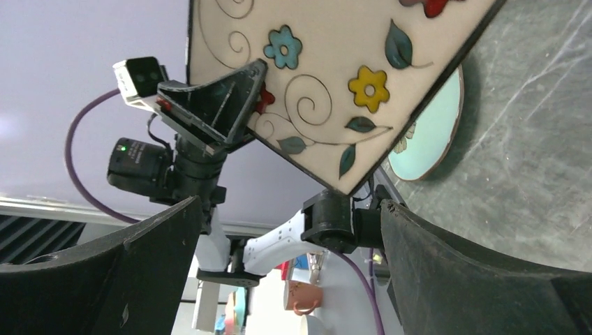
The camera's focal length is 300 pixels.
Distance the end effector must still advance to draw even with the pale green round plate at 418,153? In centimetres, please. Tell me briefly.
That'd be 21.8 centimeters.
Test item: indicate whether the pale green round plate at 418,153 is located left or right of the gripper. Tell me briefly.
For the pale green round plate at 418,153, it's right.
